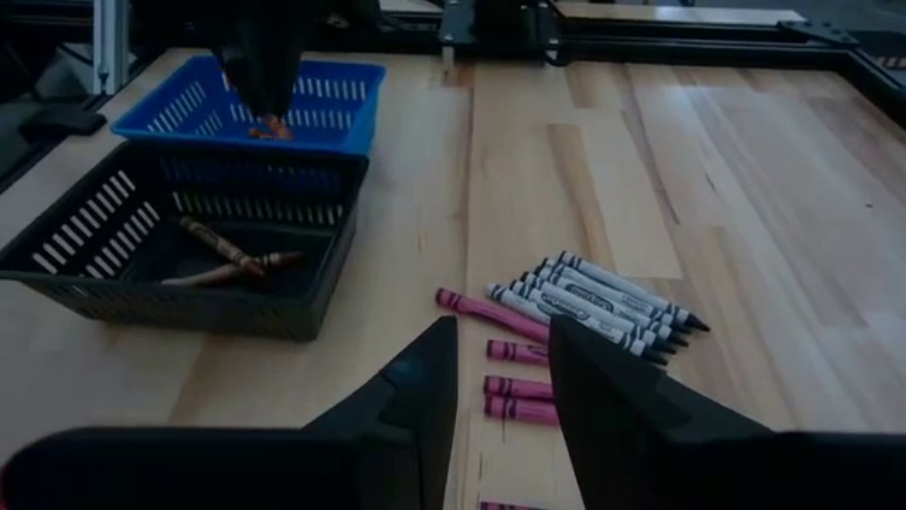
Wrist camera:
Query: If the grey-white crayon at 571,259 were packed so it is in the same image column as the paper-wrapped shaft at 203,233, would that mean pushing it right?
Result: No
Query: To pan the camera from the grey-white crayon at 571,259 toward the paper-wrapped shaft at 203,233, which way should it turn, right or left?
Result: Left
